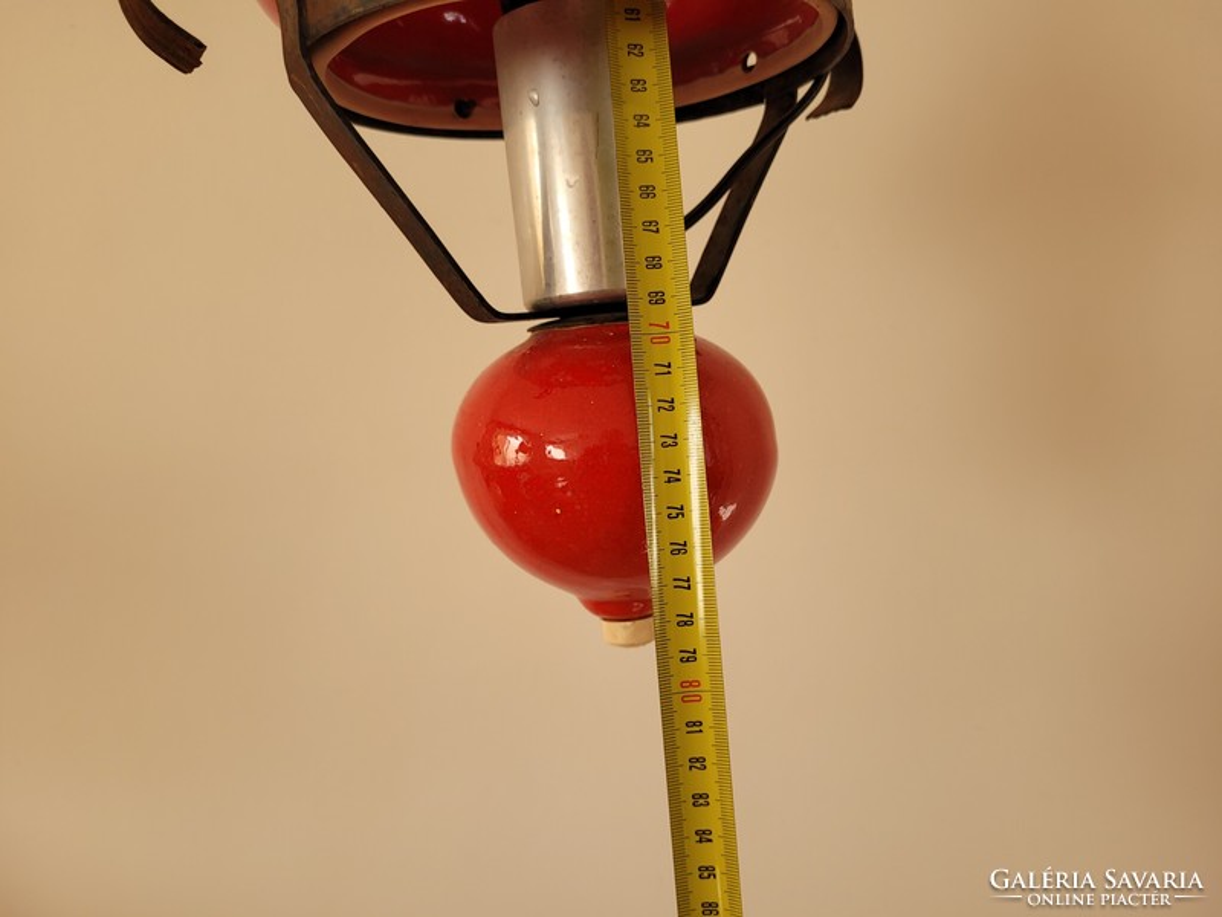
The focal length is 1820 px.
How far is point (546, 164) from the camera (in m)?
0.547
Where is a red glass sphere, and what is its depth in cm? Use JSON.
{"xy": [593, 460], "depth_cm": 51.9}
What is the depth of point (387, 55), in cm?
59.0
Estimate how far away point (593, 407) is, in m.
0.522
